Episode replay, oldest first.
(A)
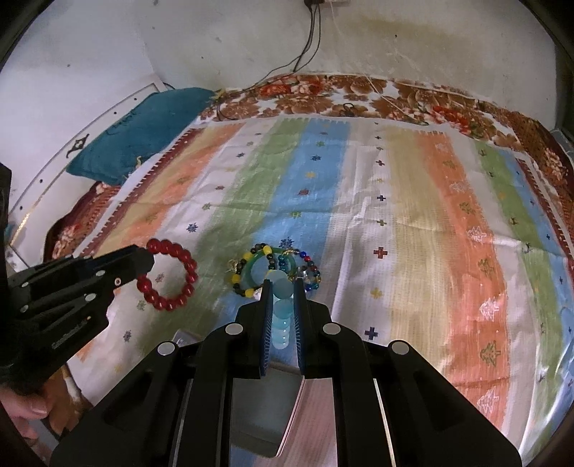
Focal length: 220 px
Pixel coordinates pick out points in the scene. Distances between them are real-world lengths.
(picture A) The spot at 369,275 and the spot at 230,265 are 204 millimetres apart.
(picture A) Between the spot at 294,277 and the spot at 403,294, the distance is 149 millimetres.
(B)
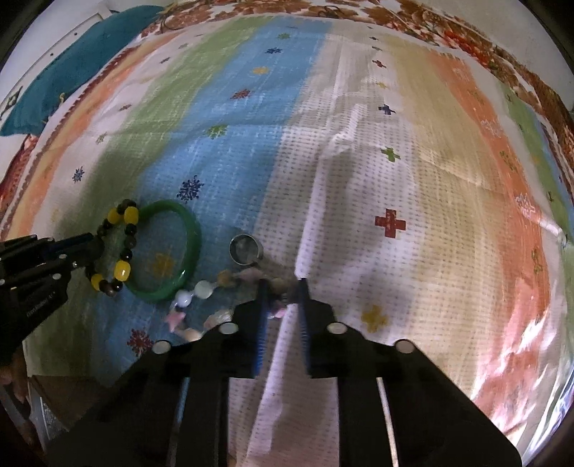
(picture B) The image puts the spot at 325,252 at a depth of 126 millimetres.
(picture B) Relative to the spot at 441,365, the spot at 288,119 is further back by 69 millimetres.
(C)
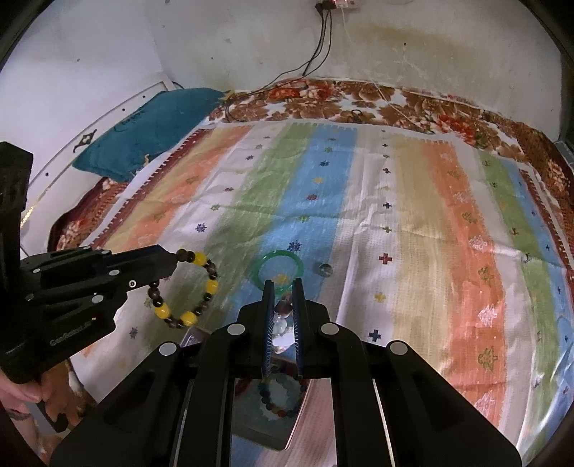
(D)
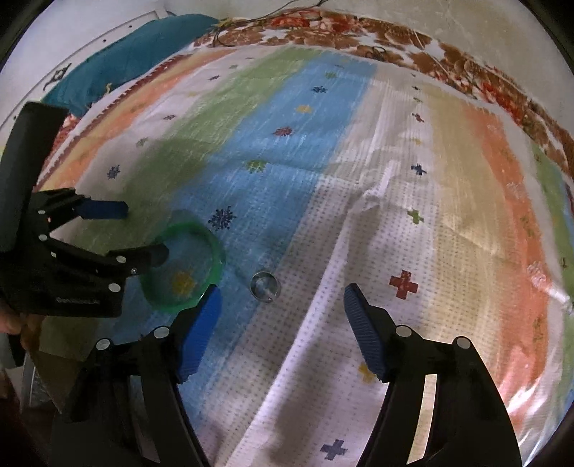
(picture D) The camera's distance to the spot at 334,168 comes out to 182 millimetres.
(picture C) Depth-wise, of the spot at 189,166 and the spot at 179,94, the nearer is the spot at 189,166.
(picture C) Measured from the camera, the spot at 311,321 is 88 millimetres away.
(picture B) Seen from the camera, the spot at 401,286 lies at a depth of 115 millimetres.
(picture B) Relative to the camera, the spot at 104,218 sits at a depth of 149 millimetres.
